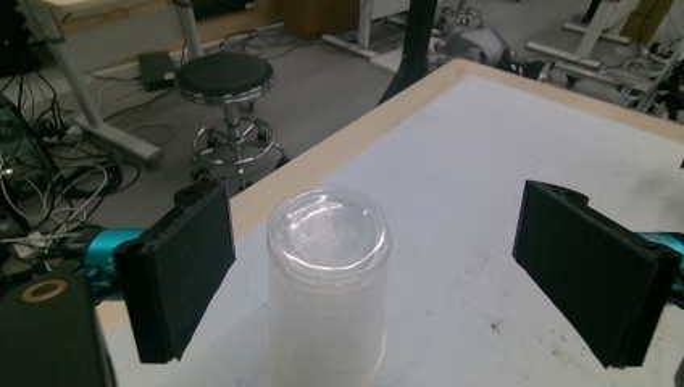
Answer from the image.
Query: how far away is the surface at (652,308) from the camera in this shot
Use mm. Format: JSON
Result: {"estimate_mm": 64}
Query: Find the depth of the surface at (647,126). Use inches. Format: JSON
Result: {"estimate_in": 23.9}
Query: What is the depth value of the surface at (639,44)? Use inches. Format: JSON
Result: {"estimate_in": 110.1}
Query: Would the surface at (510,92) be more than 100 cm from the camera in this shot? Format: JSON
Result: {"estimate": false}
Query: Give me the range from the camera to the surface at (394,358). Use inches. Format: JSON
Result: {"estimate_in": 11.1}
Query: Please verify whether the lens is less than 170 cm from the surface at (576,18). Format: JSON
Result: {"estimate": false}
